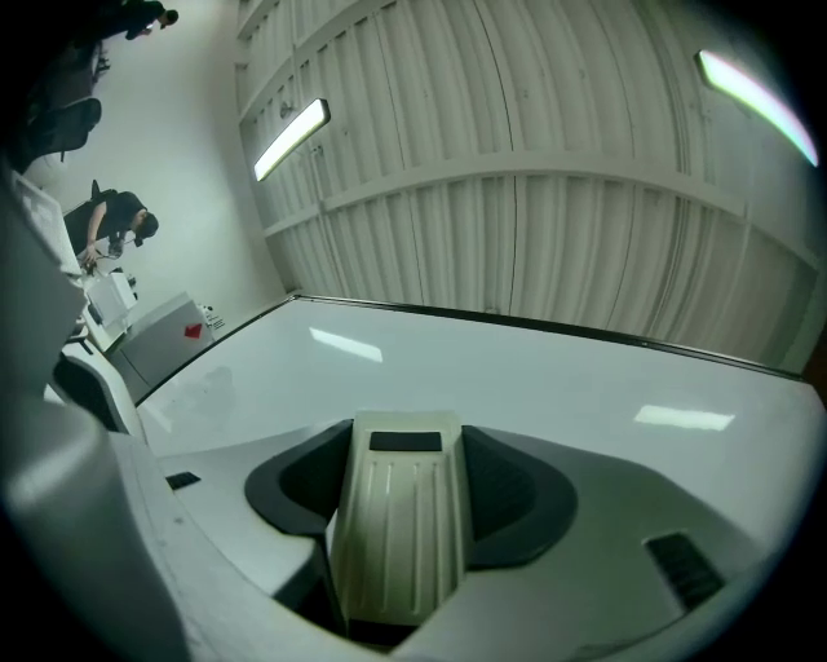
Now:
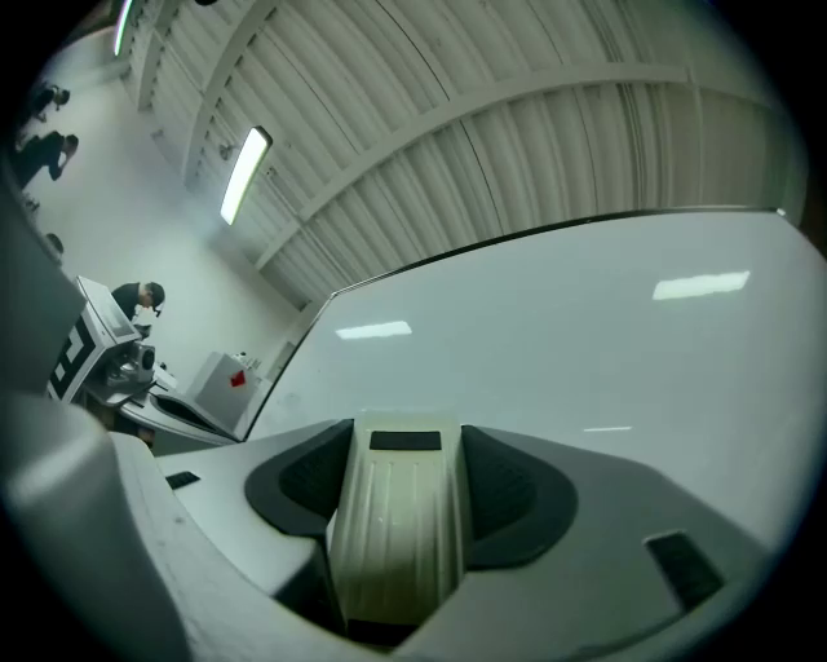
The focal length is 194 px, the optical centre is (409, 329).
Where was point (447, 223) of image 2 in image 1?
[460, 269]
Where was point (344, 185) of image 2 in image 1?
[378, 192]
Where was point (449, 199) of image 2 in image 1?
[471, 247]
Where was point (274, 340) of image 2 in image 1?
[249, 310]
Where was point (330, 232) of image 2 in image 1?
[346, 230]
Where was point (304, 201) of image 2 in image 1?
[335, 190]
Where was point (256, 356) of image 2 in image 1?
[223, 316]
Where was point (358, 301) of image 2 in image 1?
[302, 320]
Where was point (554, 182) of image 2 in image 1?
[581, 270]
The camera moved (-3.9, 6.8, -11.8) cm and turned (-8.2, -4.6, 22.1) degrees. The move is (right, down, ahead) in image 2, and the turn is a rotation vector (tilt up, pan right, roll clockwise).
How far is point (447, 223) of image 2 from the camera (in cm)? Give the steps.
Same point in image 1: (460, 269)
Lens distortion: too large to triangulate
Depth ≈ 141.1 cm
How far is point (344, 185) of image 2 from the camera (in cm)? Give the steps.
Same point in image 1: (378, 192)
Lens distortion: too large to triangulate
Depth ≈ 123.1 cm
